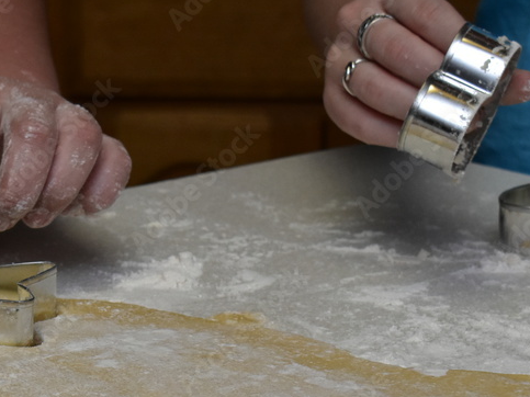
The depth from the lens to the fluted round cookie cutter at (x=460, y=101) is 74.6 cm.
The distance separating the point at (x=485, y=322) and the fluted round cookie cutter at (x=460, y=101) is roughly 9.7 cm.
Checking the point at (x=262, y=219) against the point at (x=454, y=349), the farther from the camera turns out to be the point at (x=262, y=219).
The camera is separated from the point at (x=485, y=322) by 74.3 cm.
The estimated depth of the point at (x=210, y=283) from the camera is 80.2 cm.
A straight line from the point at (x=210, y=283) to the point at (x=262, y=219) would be 10.3 cm long.
